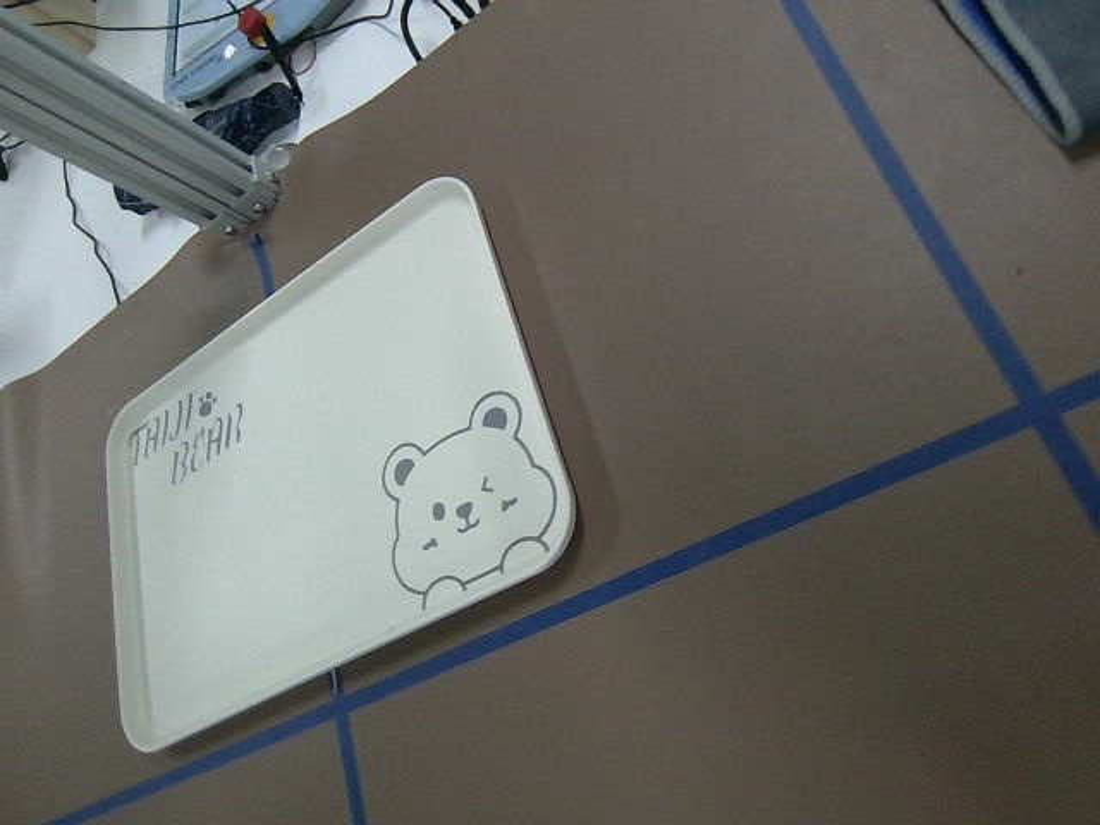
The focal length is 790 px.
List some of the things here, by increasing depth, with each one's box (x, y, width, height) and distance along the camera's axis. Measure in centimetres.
white rectangular tray: [107, 179, 467, 572], 49.6 cm
light blue electronic device: [165, 0, 186, 105], 88.4 cm

